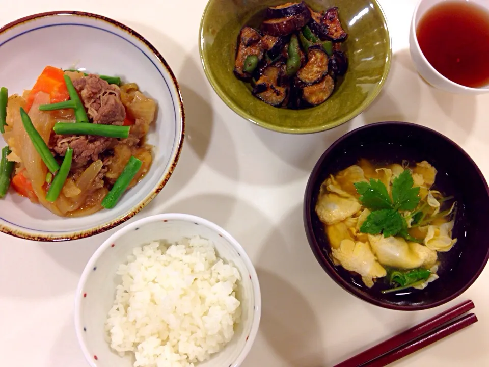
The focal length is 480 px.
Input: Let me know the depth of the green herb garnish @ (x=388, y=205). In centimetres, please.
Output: Approx. 31.7 cm.
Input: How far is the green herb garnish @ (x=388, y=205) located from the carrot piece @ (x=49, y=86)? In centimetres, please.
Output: Approx. 24.1 cm.
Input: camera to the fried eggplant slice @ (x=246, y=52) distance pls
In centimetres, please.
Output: Approx. 33.7 cm.
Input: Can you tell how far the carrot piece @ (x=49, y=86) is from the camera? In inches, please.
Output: Approx. 13.0 in.
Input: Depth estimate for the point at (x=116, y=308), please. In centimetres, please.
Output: Approx. 31.6 cm.
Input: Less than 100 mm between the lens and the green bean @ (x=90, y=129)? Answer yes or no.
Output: No.
